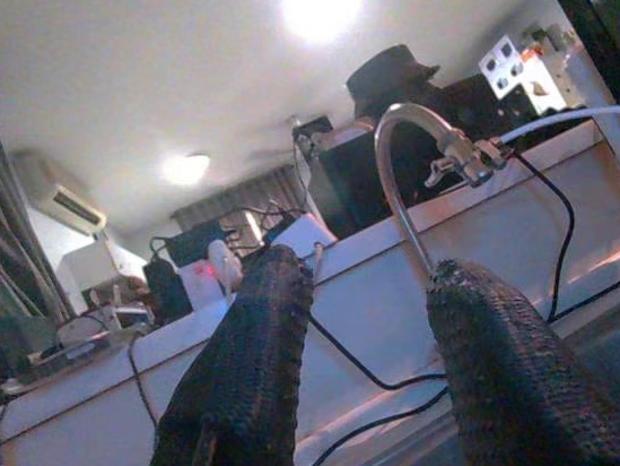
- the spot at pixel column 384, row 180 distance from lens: 0.526 meters
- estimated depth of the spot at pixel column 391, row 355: 0.552 meters
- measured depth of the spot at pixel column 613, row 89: 0.518 meters
